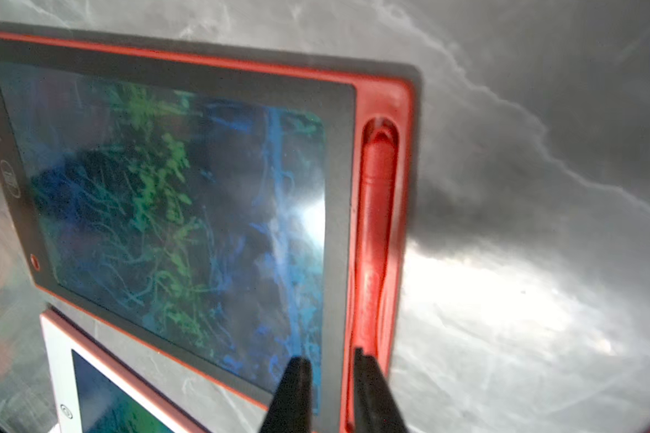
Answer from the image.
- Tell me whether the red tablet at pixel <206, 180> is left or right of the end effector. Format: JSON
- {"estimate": "left"}
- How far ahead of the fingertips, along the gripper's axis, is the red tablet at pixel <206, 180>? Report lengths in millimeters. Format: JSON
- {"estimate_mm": 56}
